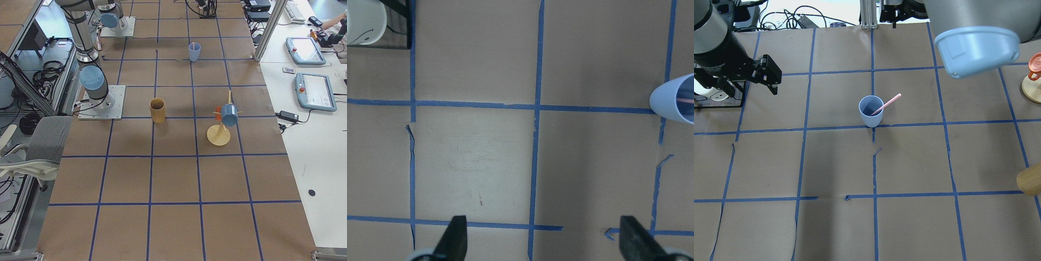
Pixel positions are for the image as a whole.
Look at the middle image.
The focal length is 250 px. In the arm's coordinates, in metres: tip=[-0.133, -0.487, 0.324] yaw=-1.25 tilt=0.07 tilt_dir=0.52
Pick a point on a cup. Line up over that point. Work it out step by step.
Cup: at (675, 101)
Going straight down, the gripper lands at: (532, 153)
Error right in the image ≈ 0.216 m
Error up in the image ≈ 0.089 m
Image right, in the arm's axes = (cos(yaw), sin(yaw)) = (cos(-1.25), sin(-1.25)) = (0.315, -0.949)
Image up, in the arm's axes = (-sin(yaw), cos(yaw)) = (0.949, 0.315)
Move = error right × image right + error up × image up = 0.216 × (0.315, -0.949) + 0.089 × (0.949, 0.315) = (0.153, -0.177) m
Goal = tip + move = (-0.133, -0.487) + (0.153, -0.177) = (0.020, -0.664) m
Distance to move = √(0.153² + (-0.177)²) = 0.234 m
Lined up before the move (within 0.02 m)? 0.234 ≥ 0.02, so no
